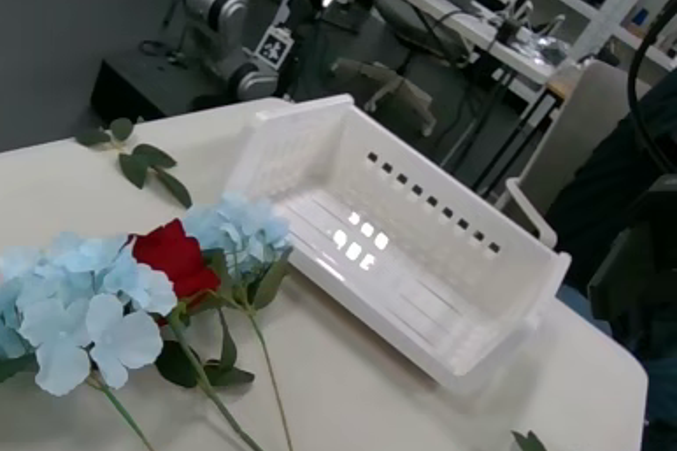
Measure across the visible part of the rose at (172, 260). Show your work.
Physical span ~ 6.3 cm
Endpoints: (155, 231), (195, 299)
Span in pixels = sqrt((195 - 155)**2 + (299 - 231)**2) = 79 px
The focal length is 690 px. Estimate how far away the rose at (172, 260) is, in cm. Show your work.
Distance from the camera = focal length * physical span / span in pixels = 690 * 6.3 / 79 = 55.0 cm
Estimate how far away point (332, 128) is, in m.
0.903
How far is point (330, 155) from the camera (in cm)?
93.3
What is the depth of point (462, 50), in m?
3.022
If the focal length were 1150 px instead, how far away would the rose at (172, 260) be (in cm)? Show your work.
Distance from the camera = focal length * physical span / span in pixels = 1150 * 6.3 / 79 = 91.7 cm
